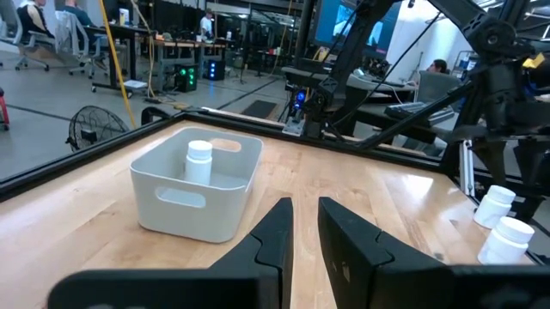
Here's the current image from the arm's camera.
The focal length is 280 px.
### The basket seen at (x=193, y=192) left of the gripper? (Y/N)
Y

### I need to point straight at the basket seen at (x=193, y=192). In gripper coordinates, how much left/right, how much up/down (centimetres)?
left: 10.5 cm; down: 8.9 cm

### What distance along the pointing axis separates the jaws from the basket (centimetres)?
18.3 cm

